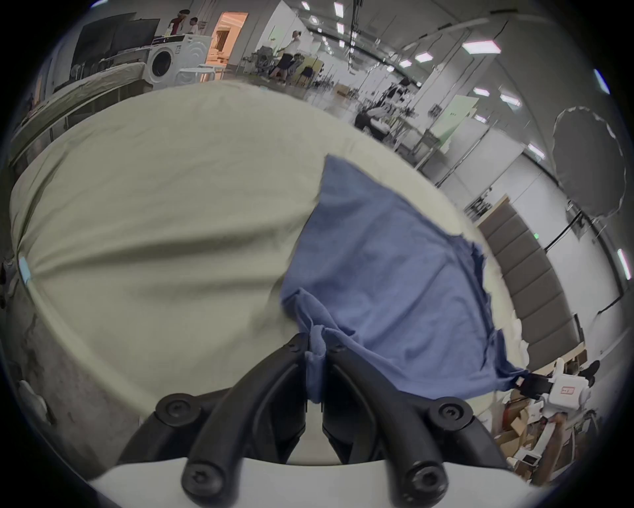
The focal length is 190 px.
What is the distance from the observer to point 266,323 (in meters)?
0.145

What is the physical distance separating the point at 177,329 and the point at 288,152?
33.6cm

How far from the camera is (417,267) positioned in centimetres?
28.7

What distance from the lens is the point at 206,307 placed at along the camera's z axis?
0.420 ft

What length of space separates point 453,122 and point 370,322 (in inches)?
170.55

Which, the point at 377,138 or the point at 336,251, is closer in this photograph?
the point at 336,251

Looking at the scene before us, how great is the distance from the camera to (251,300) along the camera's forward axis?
149 millimetres

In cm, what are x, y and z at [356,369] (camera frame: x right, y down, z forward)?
(1.6, 4.7, 6.7)

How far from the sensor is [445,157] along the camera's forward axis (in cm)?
293.6

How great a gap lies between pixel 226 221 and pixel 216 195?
0.138 feet

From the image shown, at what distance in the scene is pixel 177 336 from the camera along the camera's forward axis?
105mm

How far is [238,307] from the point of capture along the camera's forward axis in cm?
14.1

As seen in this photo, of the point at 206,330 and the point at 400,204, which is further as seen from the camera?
the point at 400,204

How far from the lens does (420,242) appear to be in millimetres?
343

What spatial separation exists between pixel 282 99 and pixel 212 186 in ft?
2.475

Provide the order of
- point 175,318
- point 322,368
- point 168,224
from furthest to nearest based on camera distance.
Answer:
point 168,224
point 175,318
point 322,368

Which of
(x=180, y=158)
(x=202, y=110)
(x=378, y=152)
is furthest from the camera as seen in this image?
(x=378, y=152)

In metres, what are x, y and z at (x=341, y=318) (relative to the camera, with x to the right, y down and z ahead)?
(0.024, 0.063, 0.177)

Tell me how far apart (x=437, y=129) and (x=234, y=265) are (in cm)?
462.6

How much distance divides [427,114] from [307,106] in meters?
5.685

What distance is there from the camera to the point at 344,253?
0.730 ft

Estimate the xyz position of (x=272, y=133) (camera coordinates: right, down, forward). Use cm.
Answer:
(-9.9, -26.9, 35.3)
